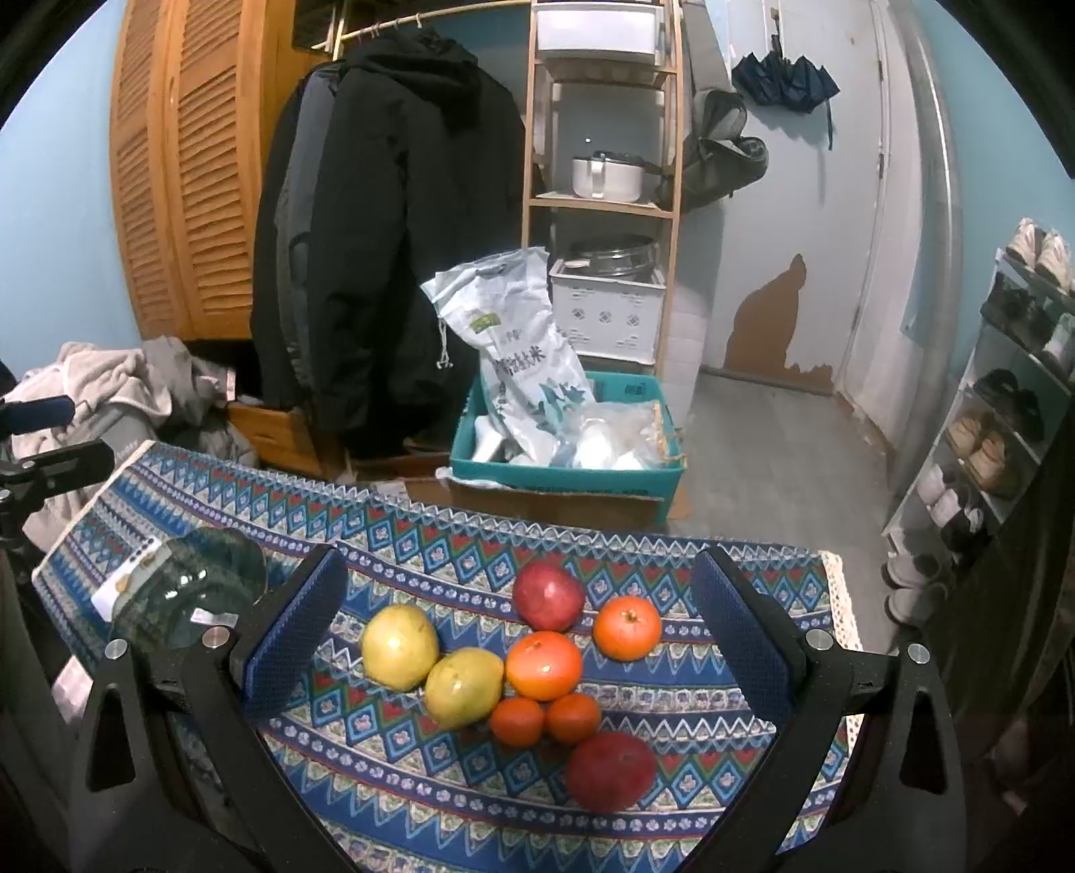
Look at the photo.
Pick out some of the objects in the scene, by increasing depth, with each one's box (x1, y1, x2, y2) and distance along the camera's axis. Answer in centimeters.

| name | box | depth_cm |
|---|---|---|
| orange fruit | [489, 697, 544, 748] | 26.9 |
| orange fruit | [545, 693, 601, 745] | 27.2 |
| yellow pear | [424, 647, 504, 730] | 27.7 |
| orange fruit | [505, 631, 583, 701] | 30.0 |
| yellow pear | [361, 604, 439, 692] | 30.1 |
| orange fruit | [593, 596, 662, 661] | 32.9 |
| black jacket | [308, 28, 523, 454] | 56.6 |
| teal plastic bin | [450, 371, 683, 523] | 58.9 |
| white plastic bag | [422, 247, 594, 466] | 63.7 |
| white electric pot | [572, 152, 648, 203] | 66.9 |
| white storage basket | [550, 259, 665, 365] | 76.5 |

